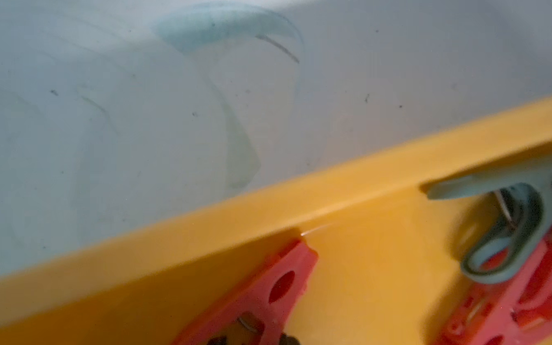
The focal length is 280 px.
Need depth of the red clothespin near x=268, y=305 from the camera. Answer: 89 millimeters
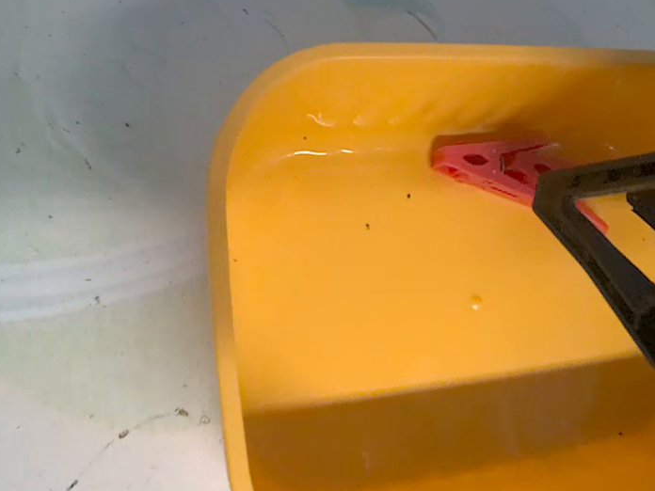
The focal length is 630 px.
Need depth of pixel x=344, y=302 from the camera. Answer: 257 millimeters
